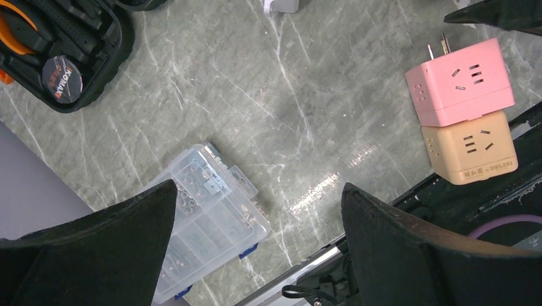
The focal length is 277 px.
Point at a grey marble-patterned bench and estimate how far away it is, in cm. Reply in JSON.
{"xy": [275, 108], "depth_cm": 32.2}
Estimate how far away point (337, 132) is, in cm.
31.9
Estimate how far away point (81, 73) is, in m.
0.32
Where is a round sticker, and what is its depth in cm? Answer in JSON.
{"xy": [62, 81], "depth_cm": 31.9}
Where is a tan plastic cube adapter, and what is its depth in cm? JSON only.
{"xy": [470, 153], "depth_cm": 24.7}
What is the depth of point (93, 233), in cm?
7.9
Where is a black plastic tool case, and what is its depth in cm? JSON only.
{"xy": [96, 64], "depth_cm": 33.1}
